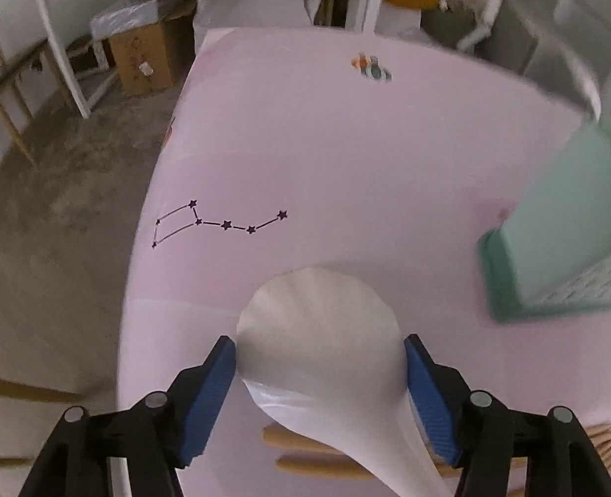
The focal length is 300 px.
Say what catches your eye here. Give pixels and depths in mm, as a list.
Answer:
- table (318, 148): 192 mm

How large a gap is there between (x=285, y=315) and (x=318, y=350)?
0.066 feet

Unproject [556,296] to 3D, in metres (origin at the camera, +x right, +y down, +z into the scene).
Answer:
(0.117, 0.021, 0.105)

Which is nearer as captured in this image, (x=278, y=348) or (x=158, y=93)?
(x=278, y=348)

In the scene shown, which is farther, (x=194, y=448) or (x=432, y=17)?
(x=432, y=17)

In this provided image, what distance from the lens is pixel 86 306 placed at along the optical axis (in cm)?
60.6

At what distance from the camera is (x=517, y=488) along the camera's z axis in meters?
0.09

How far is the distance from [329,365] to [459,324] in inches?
3.04

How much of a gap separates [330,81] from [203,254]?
18.6 centimetres

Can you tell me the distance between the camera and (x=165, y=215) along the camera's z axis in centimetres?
16.3

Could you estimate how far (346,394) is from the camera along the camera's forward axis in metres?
0.10

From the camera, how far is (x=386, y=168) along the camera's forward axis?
0.19 metres

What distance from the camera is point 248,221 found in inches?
6.38

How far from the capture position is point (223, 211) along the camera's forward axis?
16.5 centimetres

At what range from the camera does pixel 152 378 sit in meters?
0.12

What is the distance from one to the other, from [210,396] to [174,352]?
0.05m

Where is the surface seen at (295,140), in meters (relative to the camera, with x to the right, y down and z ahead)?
(-0.007, -0.072, 0.195)
